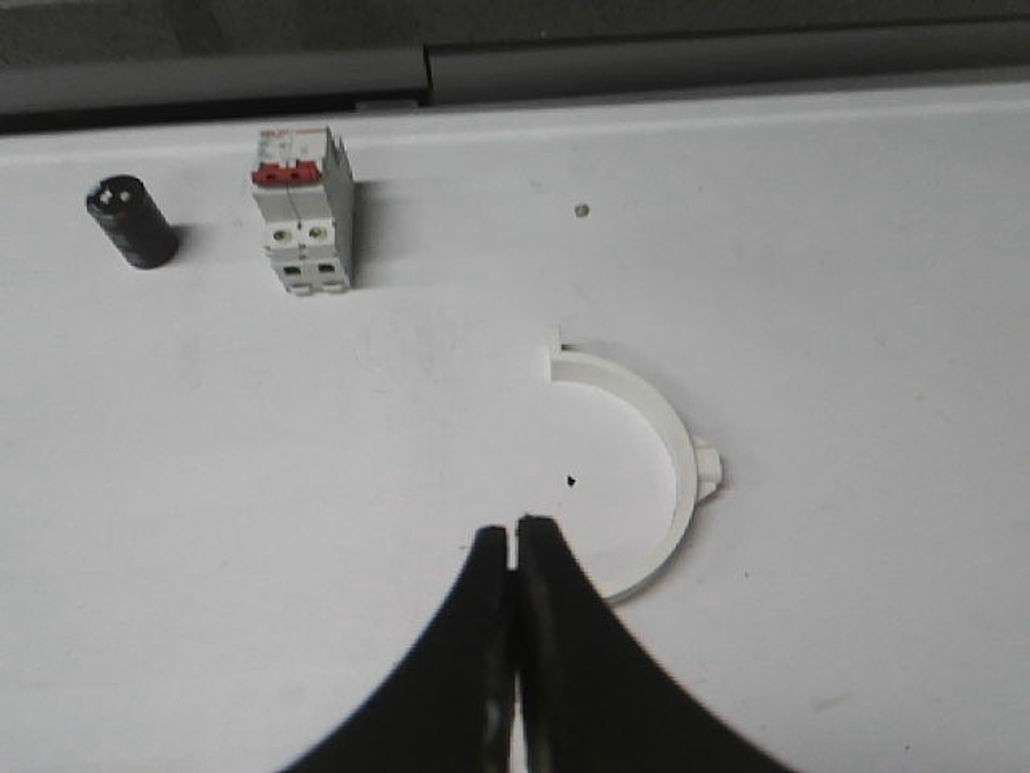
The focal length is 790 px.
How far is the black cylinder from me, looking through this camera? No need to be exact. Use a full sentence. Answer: Looking through the camera, the black cylinder is about 41 cm away.
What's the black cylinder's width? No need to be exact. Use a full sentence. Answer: The span of the black cylinder from edge to edge is 3 cm.
